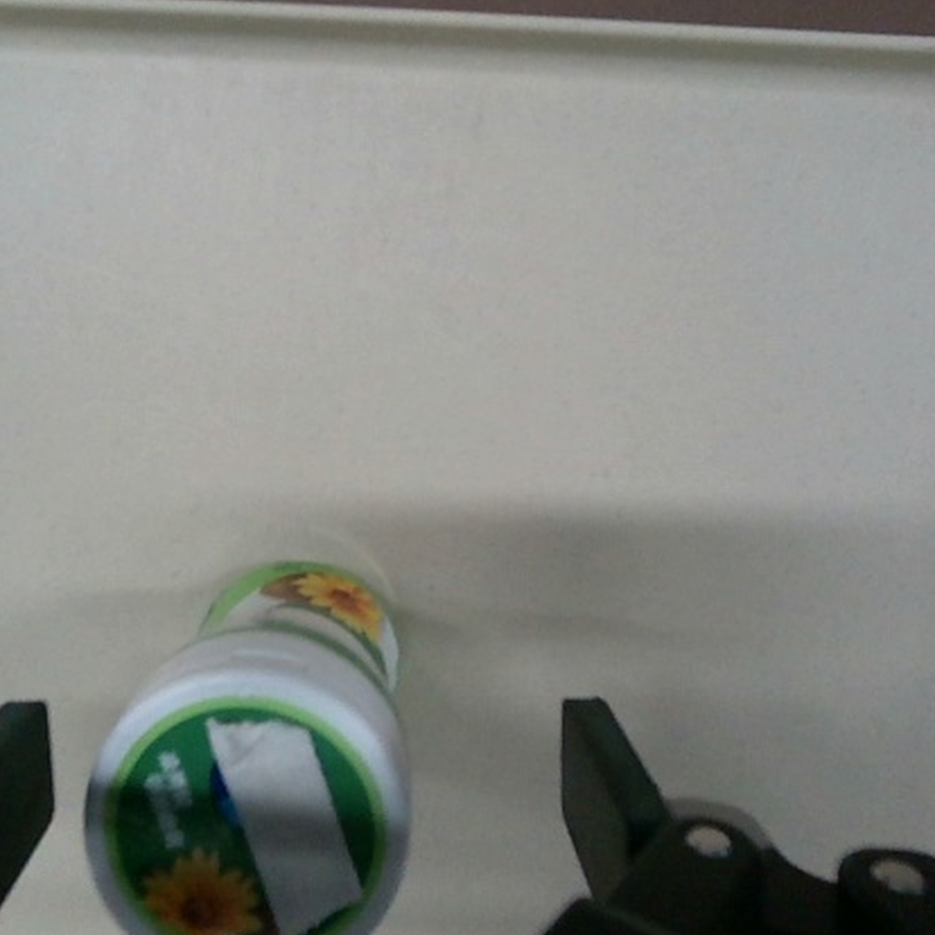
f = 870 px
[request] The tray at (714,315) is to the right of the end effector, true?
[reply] yes
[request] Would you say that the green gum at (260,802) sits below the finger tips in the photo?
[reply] yes
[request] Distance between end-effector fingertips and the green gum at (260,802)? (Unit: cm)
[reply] 2.8
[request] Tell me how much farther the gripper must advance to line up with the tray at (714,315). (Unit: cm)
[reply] 7.2
